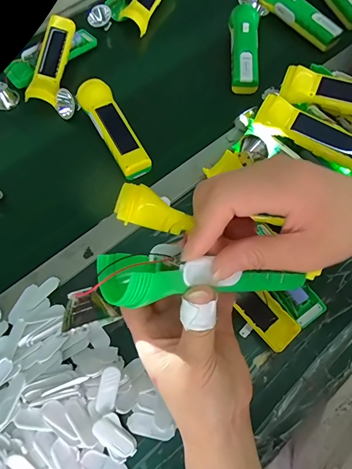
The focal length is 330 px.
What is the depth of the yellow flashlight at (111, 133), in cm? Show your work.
Opposite edges: (85, 81), (144, 174)
Real size ≈ 16.4 cm
Apparent size = sqrt((144 - 85)^2 + (174 - 81)^2) = 110 px
Depth = focal length * real size / apparent size = 330 * 16.4 / 110 = 49.2 cm
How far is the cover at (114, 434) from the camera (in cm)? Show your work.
Opposite edges: (97, 420), (132, 456)
Real size ≈ 5.1 cm
Apparent size = sqrt((132 - 97)^2 + (456 - 420)^2) = 50 px
Depth = focal length * real size / apparent size = 330 * 5.1 / 50 = 33.7 cm
